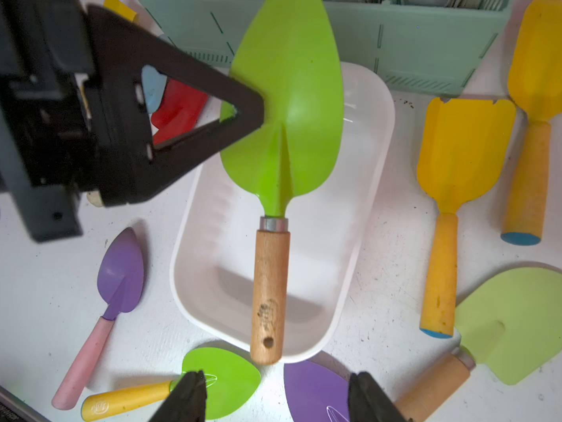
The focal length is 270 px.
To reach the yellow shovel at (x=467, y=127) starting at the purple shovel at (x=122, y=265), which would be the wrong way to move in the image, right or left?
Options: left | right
left
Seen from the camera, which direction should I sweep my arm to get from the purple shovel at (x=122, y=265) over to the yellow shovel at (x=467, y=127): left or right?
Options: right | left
right
